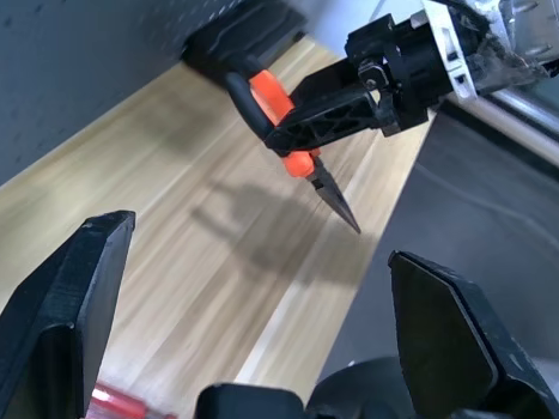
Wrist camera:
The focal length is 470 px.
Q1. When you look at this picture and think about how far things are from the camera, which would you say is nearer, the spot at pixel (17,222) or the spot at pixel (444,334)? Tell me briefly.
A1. The spot at pixel (444,334) is closer.

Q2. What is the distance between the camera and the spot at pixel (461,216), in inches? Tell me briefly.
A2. About 58.8 in.

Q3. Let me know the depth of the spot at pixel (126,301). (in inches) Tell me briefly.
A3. Its depth is about 13.3 in.

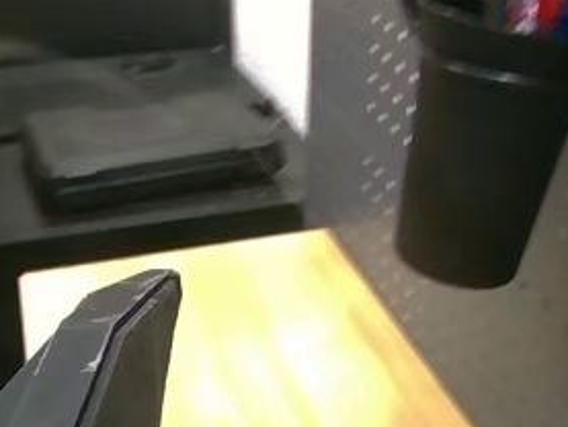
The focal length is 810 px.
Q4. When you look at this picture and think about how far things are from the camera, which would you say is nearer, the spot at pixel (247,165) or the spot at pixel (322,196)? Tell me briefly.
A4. The spot at pixel (322,196) is closer.

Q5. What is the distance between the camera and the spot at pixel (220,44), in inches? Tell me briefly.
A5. About 65.7 in.

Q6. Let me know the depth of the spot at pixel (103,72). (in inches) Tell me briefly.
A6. Its depth is about 60.8 in.

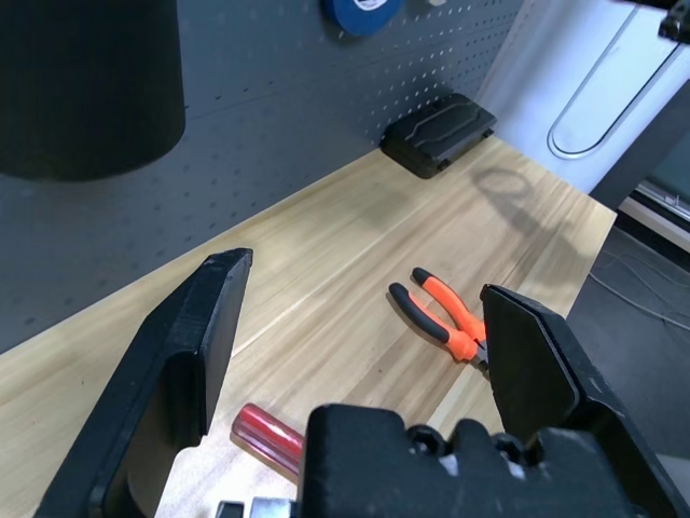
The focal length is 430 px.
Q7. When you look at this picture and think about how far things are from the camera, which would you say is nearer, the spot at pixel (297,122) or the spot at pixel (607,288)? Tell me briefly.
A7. The spot at pixel (297,122) is closer.

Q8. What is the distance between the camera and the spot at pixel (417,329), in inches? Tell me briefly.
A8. About 14.2 in.

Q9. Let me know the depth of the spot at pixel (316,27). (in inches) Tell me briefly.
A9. Its depth is about 11.9 in.

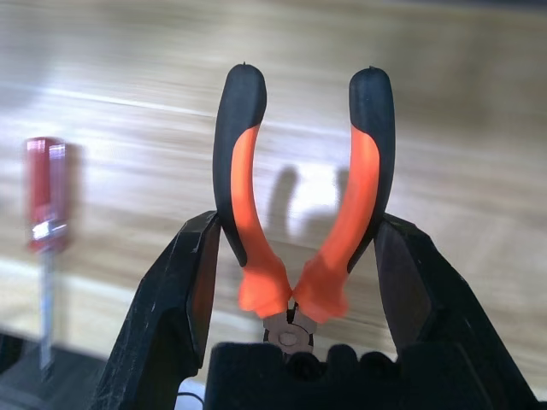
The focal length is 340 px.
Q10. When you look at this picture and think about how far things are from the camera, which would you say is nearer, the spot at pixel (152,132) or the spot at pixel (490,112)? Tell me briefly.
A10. The spot at pixel (490,112) is closer.

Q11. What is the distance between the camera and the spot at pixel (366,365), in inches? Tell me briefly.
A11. About 2.5 in.

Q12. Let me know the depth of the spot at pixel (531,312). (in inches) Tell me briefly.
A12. Its depth is about 8.3 in.

